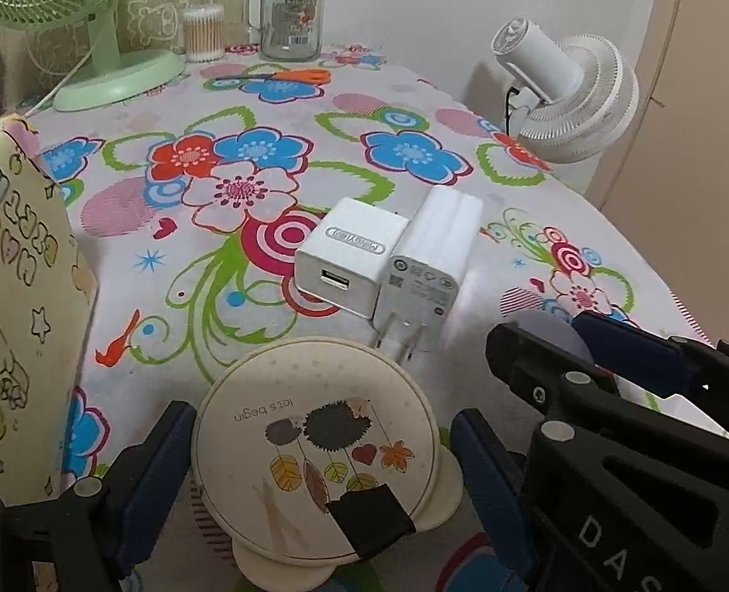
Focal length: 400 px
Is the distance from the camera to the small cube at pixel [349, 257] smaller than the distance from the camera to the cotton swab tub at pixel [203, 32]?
yes

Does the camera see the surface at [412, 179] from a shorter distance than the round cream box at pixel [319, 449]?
no

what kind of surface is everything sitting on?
It's a table covered with a white cloth that has a colorful floral print.

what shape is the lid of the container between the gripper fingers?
Round, like a disc

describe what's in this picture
A black gripper is positioned around a round cream container on a flowery tablecloth, with two white charger plugs just behind it and fans, a tub of cotton swabs, a glass jar and orange-handled scissors farther back.

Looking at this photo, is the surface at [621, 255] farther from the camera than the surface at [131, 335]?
yes

